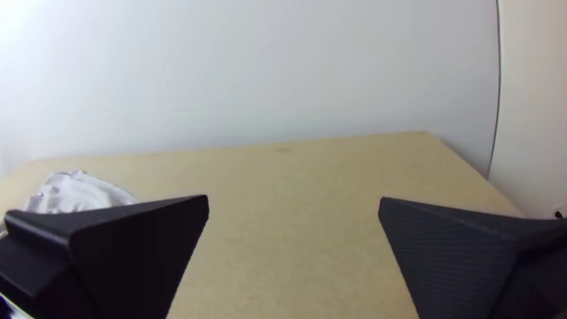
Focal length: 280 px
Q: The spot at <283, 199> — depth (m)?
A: 0.373 m.
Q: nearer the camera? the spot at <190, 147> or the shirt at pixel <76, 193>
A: The shirt at pixel <76, 193>.
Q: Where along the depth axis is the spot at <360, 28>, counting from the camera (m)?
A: 0.506 m.
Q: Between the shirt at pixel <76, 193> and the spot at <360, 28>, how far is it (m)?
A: 0.666 m.
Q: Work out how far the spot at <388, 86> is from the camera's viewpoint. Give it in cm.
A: 55.3 cm.
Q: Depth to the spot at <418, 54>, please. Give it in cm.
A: 52.2 cm.
